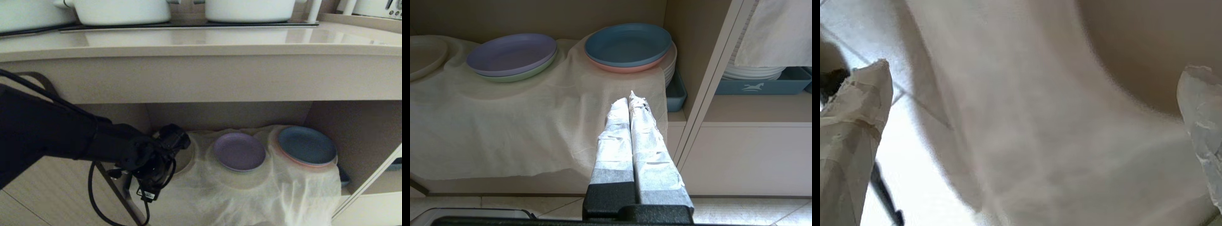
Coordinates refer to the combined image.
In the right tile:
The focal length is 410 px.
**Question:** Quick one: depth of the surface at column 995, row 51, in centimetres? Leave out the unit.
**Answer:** 17.6

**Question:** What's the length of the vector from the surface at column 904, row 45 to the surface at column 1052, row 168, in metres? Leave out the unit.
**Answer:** 0.465

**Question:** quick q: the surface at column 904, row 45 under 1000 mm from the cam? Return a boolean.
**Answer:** True

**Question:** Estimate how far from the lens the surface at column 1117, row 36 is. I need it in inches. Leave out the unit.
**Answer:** 7.0

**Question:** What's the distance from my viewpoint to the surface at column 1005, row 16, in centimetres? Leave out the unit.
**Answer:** 16.4

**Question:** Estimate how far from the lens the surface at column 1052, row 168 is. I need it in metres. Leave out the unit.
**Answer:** 0.221

